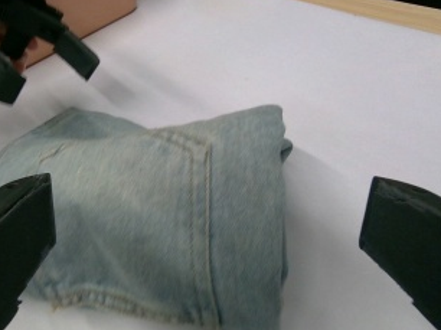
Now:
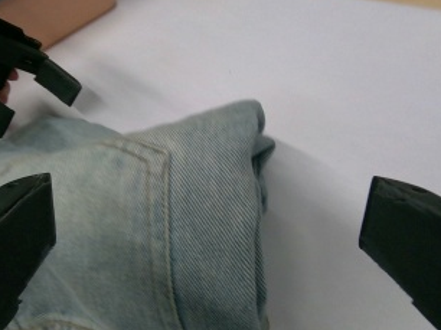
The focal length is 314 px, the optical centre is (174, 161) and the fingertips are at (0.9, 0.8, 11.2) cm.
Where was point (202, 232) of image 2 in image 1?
[238, 213]
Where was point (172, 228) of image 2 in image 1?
[212, 208]
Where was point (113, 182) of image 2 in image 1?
[159, 166]
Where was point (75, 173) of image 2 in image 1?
[124, 157]
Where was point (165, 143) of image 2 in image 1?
[205, 136]
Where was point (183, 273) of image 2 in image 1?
[220, 246]
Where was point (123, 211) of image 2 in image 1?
[168, 191]
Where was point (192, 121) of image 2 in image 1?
[228, 119]
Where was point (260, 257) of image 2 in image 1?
[284, 236]
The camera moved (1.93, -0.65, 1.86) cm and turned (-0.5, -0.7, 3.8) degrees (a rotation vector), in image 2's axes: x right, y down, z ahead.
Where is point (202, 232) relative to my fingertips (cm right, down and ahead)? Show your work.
Match in image 1: (238, 213)
Lens distortion: small
Without the rotation = (238, 213) rotated by (0.5, 0.7, -3.8) degrees = (245, 206)
Parallax in x = 245 - 202 = 43 px
Pixels from centre = 245 - 174 = 71 px
Depth = (focal length × move right - pixels from centre × move ahead) / parallax = (314 × 1.93 - 71 × 1.86) / 43 = (606.02 - 132.06) / 43 = 473.96 / 43 = 11.0 cm
Right of the camera = (x - centre x) × depth / focal length = (202 - 174) × 11.0 / 314 = 1.0 cm
Down from the camera = (y - centre y) × depth / focal length = (232 - 161) × 11.0 / 314 = 2.5 cm
From the fingertips = (right, down, depth) - fingertips = (1.0, 2.5, 11.0) - (0.9, 0.8, 11.2) = (0.1, 1.7, -0.2) cm
Between the fingers? maybe
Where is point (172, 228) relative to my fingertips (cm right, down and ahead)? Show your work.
Match in image 1: (212, 208)
Lens distortion: small
Without the rotation = (212, 208) rotated by (0.5, 0.7, -3.8) degrees = (219, 203)
Parallax in x = 219 - 172 = 47 px
Pixels from centre = 219 - 174 = 45 px
Depth = (focal length × move right - pixels from centre × move ahead) / parallax = (314 × 1.93 - 45 × 1.86) / 47 = (606.02 - 83.7) / 47 = 522.32 / 47 = 11.1 cm
Right of the camera = (x - centre x) × depth / focal length = (172 - 174) × 11.1 / 314 = -0.1 cm
Down from the camera = (y - centre y) × depth / focal length = (228 - 161) × 11.1 / 314 = 2.4 cm
From the fingertips = (right, down, depth) - fingertips = (-0.1, 2.4, 11.1) - (0.9, 0.8, 11.2) = (-1.0, 1.6, -0.1) cm
Between the fingers? maybe
